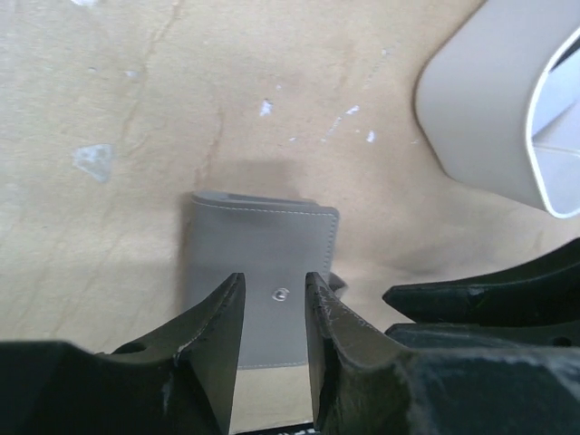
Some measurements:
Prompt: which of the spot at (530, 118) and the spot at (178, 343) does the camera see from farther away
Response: The spot at (530, 118)

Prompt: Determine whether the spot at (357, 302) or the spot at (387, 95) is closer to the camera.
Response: The spot at (387, 95)

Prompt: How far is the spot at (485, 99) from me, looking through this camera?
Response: 17.1 centimeters

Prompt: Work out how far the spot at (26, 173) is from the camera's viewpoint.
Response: 14.9 centimeters

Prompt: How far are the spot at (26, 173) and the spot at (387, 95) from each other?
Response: 19.0 centimeters

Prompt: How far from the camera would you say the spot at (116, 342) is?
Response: 19.4 centimeters

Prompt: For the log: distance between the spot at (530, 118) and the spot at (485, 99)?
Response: 2.5 centimeters

